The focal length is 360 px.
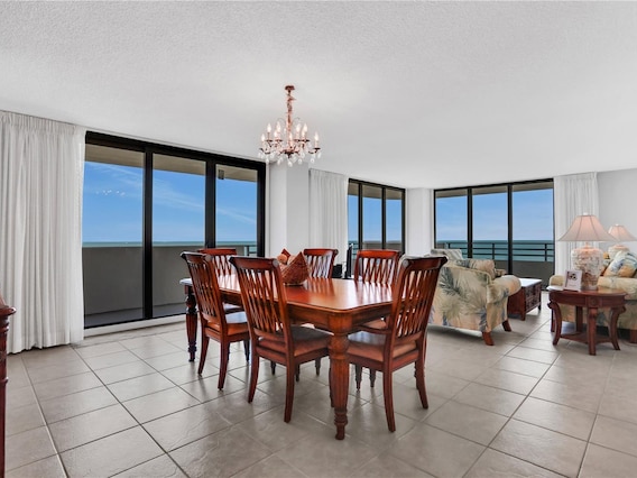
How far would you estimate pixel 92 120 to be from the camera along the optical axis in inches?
151

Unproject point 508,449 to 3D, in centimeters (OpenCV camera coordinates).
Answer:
(97, 107, 179)

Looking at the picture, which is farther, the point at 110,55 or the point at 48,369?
the point at 48,369

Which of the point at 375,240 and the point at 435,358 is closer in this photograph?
the point at 435,358

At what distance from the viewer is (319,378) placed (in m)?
2.79

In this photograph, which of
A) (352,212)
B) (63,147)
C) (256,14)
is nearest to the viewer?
(256,14)

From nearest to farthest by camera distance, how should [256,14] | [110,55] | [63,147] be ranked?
[256,14] < [110,55] < [63,147]

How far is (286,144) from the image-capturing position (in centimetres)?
318

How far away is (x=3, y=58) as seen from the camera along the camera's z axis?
2.54 meters

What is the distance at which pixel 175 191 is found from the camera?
19.3ft

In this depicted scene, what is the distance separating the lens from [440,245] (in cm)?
892

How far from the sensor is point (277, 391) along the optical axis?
8.43 ft

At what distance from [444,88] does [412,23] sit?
991 millimetres

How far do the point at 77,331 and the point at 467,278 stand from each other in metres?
4.14

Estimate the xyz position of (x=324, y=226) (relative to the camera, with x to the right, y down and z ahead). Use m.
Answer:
(0.12, -0.24, 6.47)

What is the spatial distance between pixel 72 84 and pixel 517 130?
4.37 m

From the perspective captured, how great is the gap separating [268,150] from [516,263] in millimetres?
6821

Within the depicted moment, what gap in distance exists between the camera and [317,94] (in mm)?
3067

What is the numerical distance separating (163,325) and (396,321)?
3.68 metres

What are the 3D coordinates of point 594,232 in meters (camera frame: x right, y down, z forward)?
(2.72, -0.06, 3.40)

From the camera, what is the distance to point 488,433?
6.35 feet

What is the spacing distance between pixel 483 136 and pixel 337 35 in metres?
2.79

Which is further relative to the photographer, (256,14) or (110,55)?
(110,55)
